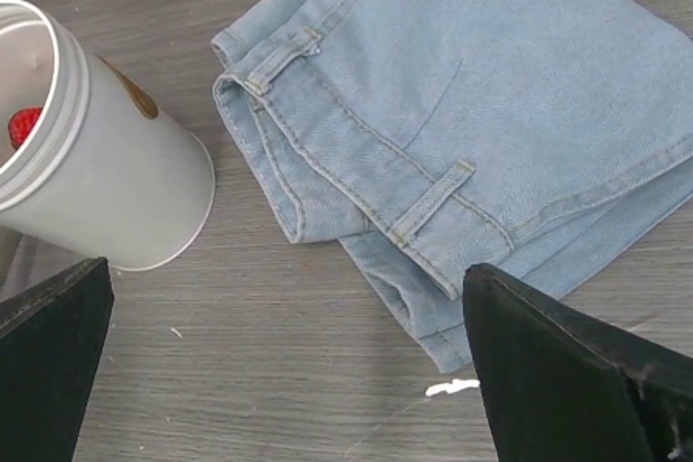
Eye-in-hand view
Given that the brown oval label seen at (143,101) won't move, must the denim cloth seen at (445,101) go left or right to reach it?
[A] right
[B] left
B

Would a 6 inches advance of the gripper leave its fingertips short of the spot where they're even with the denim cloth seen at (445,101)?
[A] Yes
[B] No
A

